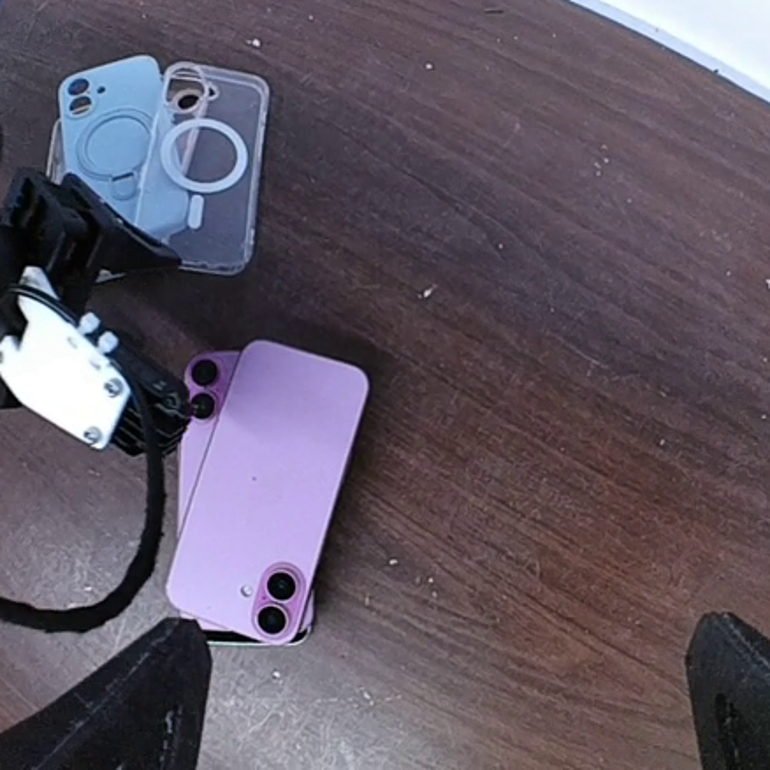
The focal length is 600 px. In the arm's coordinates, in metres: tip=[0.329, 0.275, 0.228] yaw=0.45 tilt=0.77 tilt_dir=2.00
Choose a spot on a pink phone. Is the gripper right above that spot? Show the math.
Pink phone: at (290, 405)
Spot straight below the gripper: (439, 592)
Offset right in the image: about -0.072 m
Offset up in the image: about 0.094 m
Image right, in the arm's axes = (cos(yaw), sin(yaw)) = (cos(0.45), sin(0.45)) = (0.900, 0.435)
Image up, in the arm's axes = (-sin(yaw), cos(yaw)) = (-0.435, 0.900)
Move = offset right * image right + offset up * image up = -0.072 * (0.900, 0.435) + 0.094 * (-0.435, 0.900) = (-0.106, 0.053) m
Target = tip + move = (0.329, 0.275) + (-0.106, 0.053) = (0.223, 0.328) m
Distance to move = sqrt((-0.106)^2 + 0.053^2) = 0.119 m
Lined up (within 0.02 m)? 0.119 >= 0.02, so no
